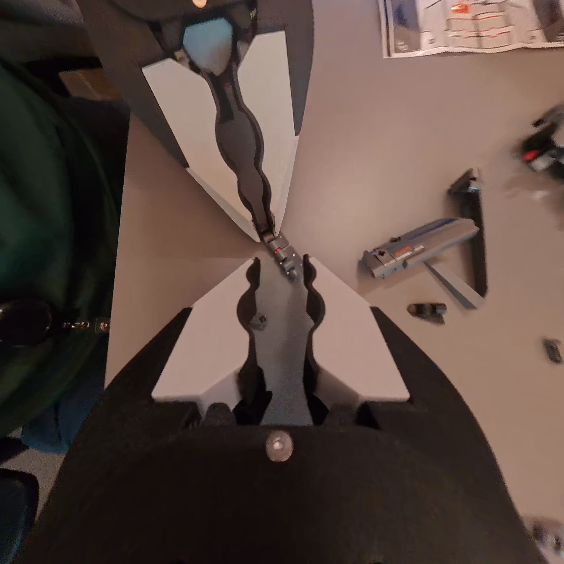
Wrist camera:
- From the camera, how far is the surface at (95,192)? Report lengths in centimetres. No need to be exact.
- 20 cm.
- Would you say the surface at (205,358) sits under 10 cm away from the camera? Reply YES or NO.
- YES.
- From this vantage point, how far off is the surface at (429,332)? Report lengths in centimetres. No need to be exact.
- 16 cm.
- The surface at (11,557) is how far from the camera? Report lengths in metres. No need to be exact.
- 0.20 m.
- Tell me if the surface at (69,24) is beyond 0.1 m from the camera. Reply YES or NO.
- YES.
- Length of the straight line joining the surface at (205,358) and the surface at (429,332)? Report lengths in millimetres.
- 152 mm.
